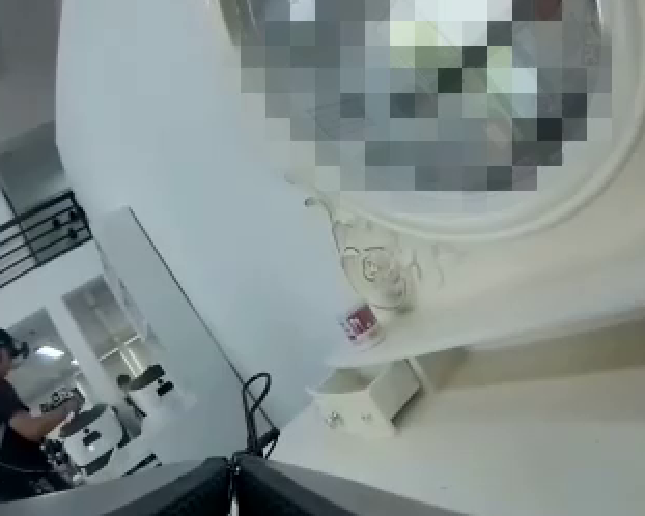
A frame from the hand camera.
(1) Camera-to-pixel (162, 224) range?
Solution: I'd say 132.6 centimetres.
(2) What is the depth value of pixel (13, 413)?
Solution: I'd say 77.7 centimetres.
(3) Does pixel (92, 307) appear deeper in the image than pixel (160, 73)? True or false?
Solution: True
